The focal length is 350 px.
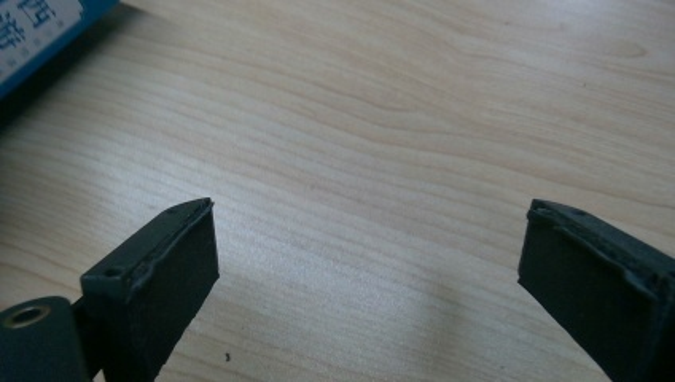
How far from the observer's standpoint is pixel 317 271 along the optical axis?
0.122 m

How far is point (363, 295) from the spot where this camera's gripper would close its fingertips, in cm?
3.0

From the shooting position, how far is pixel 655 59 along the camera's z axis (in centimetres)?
18.2

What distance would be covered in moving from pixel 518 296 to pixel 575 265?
5.8 centimetres

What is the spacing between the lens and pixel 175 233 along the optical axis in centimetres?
7.0

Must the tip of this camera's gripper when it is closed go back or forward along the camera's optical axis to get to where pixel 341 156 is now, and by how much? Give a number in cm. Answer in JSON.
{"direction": "forward", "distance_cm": 3.0}

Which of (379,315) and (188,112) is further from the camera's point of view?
(188,112)

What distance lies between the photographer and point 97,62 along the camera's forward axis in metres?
0.156

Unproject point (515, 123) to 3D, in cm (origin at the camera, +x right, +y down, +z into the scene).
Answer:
(8.1, -3.1, 15.6)

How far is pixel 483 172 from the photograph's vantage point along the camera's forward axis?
14.4cm

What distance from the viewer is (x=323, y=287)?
0.392 feet

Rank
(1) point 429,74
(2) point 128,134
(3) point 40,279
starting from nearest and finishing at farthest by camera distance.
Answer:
(3) point 40,279
(2) point 128,134
(1) point 429,74

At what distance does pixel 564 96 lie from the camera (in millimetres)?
166

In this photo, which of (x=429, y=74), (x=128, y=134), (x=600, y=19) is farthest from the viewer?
(x=600, y=19)

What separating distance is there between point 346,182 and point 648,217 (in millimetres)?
124

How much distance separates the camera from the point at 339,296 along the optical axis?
4.66 inches

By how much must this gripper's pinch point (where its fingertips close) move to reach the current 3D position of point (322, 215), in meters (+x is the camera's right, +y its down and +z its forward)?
(-0.014, 0.003, 0.019)

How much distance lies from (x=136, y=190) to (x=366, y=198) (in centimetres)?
8.8

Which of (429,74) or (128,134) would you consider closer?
(128,134)

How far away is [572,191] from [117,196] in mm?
181

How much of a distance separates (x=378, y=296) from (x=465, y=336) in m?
0.032

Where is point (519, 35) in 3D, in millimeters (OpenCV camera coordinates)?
(98, -83, 183)

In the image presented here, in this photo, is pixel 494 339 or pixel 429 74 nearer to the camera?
pixel 494 339

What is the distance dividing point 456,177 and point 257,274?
0.087 m

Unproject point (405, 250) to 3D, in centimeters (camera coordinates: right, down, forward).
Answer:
(2.5, 2.2, 12.7)

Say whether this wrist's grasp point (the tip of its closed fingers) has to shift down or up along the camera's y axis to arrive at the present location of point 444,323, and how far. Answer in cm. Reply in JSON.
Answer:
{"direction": "down", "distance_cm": 3.9}

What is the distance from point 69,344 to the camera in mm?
50
